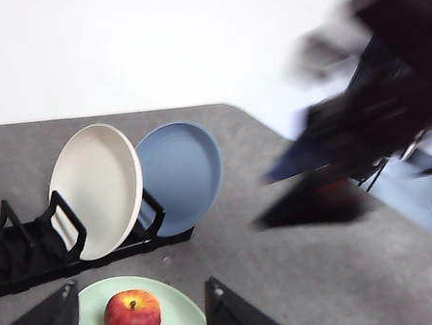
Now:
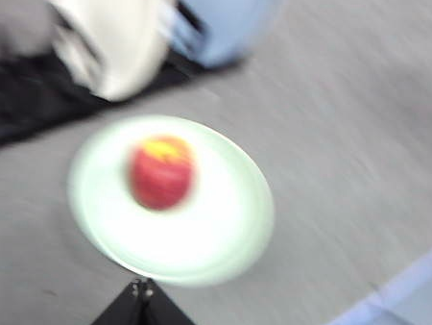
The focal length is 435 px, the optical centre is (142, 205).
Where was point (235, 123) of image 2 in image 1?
[186, 282]
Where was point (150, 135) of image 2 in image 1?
[119, 289]
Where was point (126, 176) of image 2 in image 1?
[99, 324]
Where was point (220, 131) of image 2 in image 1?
[174, 288]
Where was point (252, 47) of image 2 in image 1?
[196, 223]
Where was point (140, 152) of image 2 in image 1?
[114, 303]
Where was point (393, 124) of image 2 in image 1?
[306, 286]
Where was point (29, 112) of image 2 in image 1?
[20, 268]
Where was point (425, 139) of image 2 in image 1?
[332, 299]
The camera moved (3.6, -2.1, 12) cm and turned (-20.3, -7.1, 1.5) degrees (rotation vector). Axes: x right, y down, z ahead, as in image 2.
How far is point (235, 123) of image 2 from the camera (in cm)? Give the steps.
Match in image 1: (186, 282)
Lens distortion: small
Without the rotation = (186, 282) rotated by (20.3, 7.1, -1.5) degrees = (242, 124)
Shift in x = 242 - 235 = 7 px, too small to triangulate
Estimated depth ≈ 54.2 cm
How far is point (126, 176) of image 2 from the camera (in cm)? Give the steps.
Match in image 1: (99, 324)
Lens distortion: small
Without the rotation = (99, 324) rotated by (20.3, 7.1, -1.5) degrees = (155, 167)
Shift in x = 155 - 126 = 29 px
Pixels from centre = 155 - 142 = 13 px
Depth = (focal length × move right - pixels from centre × move ahead) / shift = (435 × 3.6 - 13 × 12) / 29 = (1566 - 156) / 29 = 1410 / 29 = 48.6 cm
